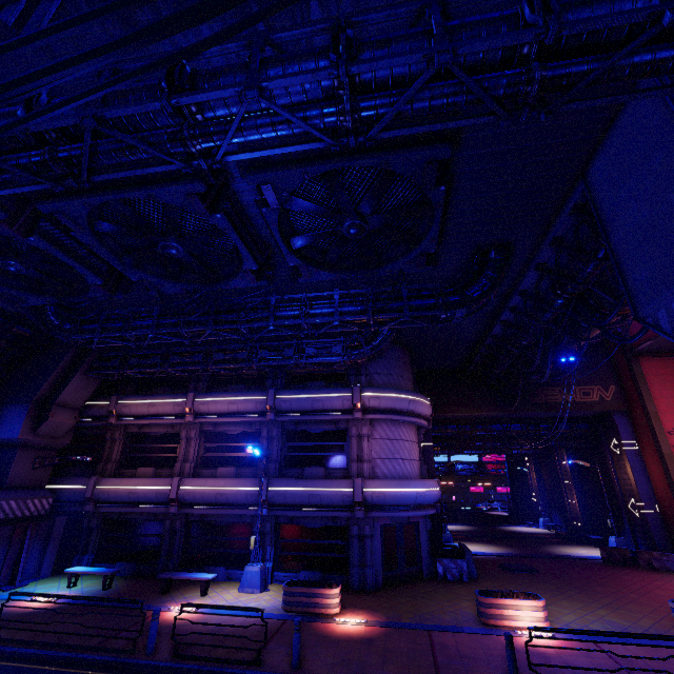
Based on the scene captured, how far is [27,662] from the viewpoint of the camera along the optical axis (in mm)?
9602

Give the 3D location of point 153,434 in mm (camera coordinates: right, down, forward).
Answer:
(-11187, 5930, 20516)

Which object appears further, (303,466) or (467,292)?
(303,466)

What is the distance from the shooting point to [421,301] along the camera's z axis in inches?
480

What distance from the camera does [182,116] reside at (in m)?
5.33

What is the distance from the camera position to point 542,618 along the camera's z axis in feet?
37.6

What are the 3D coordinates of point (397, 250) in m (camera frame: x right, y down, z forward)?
(2.10, -3.01, 11.66)

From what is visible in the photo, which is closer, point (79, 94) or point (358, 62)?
point (79, 94)

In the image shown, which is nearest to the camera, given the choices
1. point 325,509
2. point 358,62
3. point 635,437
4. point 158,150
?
point 358,62

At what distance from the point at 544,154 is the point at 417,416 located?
14.1m

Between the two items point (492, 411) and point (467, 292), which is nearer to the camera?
point (467, 292)

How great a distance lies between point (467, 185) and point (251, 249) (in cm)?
702

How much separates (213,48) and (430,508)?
19888 mm

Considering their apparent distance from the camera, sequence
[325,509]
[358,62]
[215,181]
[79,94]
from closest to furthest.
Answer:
[79,94]
[358,62]
[215,181]
[325,509]

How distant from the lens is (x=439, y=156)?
25.3ft

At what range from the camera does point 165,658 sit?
9.47 meters

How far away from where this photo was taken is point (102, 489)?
728 inches

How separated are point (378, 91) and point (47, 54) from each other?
23.5 ft

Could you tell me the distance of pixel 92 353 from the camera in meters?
18.8

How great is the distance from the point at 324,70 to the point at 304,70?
2.20ft

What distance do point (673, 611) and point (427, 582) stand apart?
29.9 feet

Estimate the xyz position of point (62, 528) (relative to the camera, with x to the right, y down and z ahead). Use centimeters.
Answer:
(-1468, 1023, 1803)

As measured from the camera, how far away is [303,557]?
1677 cm
